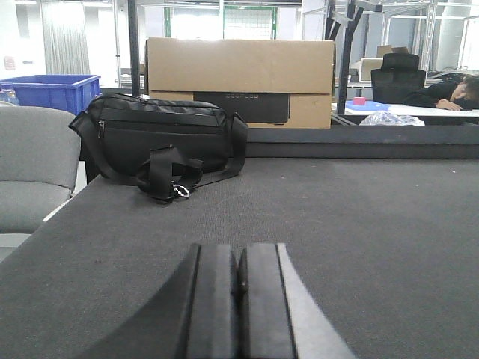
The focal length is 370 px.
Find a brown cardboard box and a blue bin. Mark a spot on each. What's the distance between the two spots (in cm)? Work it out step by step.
Brown cardboard box: at (278, 80), depth ≈ 88.3 cm
Blue bin: at (67, 93), depth ≈ 137.9 cm
Offset in the image plane ≈ 71.8 cm
Depth offset = 137.9 − 88.3 = 49.6 cm
Distance = √(offset in the image plane² + depth offset²) = √(71.8² + 49.6²) = 87.3 cm
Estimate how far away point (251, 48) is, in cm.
87.1
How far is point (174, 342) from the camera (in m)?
0.069
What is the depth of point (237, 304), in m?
0.082
